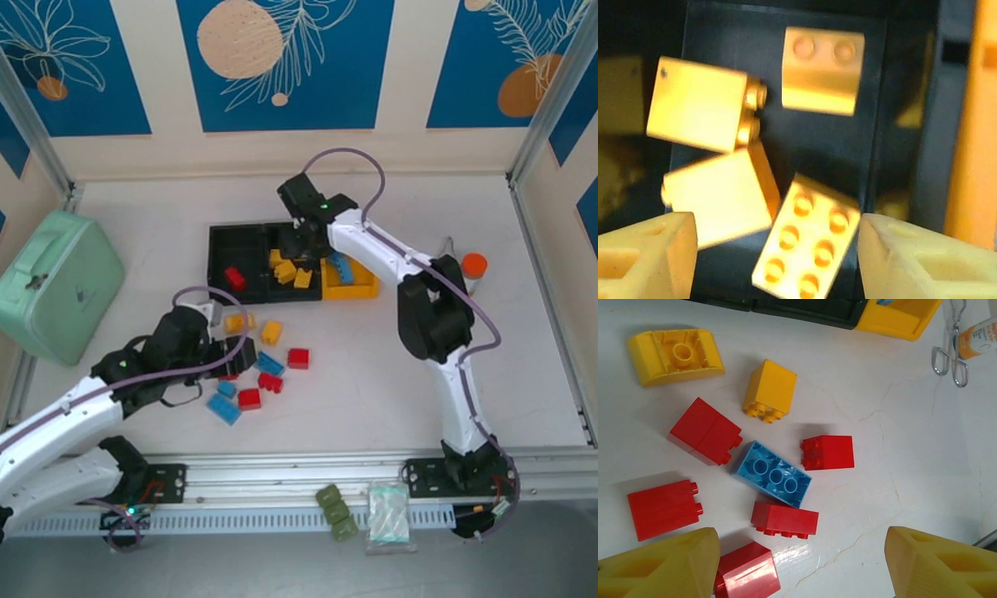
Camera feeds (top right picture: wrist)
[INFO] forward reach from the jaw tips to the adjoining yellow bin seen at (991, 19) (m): 0.02
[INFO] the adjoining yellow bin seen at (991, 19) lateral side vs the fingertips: right
